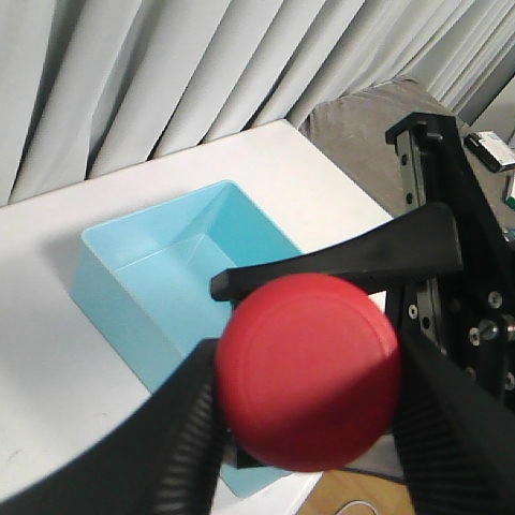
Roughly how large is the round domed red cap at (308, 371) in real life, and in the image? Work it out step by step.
Actual span ≈ 3.8 cm
Opposite edges: (308, 274), (308, 471)
Apparent span = 471 − 274 = 197 px
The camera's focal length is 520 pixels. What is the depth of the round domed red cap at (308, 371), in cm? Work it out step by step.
Depth = focal length × actual span ÷ apparent span = 520 × 3.8 ÷ 197 = 10.0 cm
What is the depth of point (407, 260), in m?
0.15
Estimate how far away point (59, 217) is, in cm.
65.8
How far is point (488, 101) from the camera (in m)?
2.20
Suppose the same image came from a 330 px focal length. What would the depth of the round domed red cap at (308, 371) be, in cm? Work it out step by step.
Depth = focal length × actual span ÷ apparent span = 330 × 3.8 ÷ 197 = 6.4 cm
